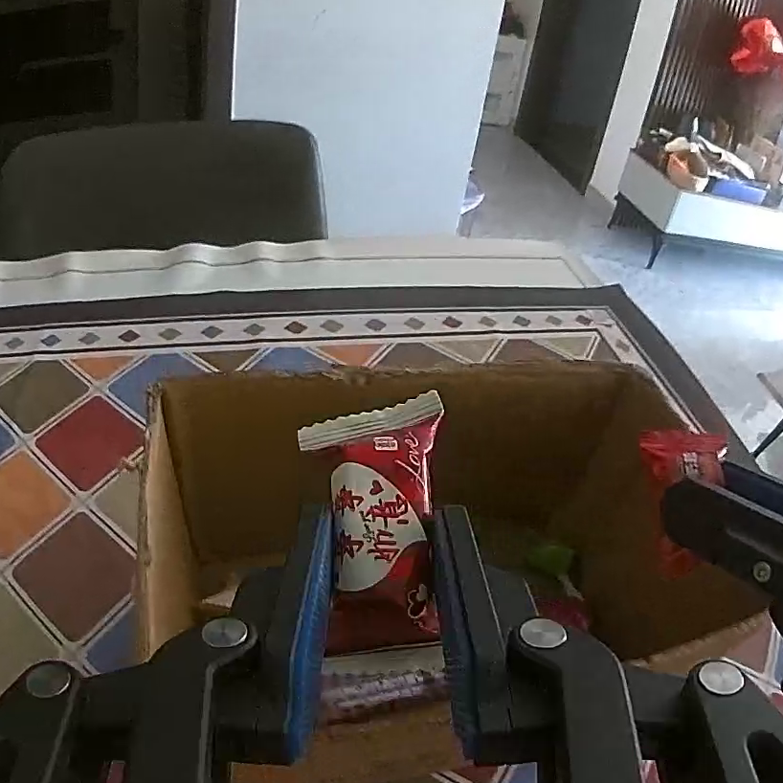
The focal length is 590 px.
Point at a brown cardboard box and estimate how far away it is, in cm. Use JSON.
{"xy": [534, 441], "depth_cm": 29.7}
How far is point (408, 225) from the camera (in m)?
1.52
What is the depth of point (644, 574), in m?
0.27
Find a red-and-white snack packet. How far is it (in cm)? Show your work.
Position in the image: (380, 480)
Edges: (368, 411), (400, 644)
Size in the image = sqrt((400 - 368)**2 + (644 - 411)**2) = 235 px
Physical size ~ 5.2 cm
Distance = focal length * physical size / size in the image = 590 * 5.2 / 235 = 13.1 cm
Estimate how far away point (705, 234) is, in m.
2.17
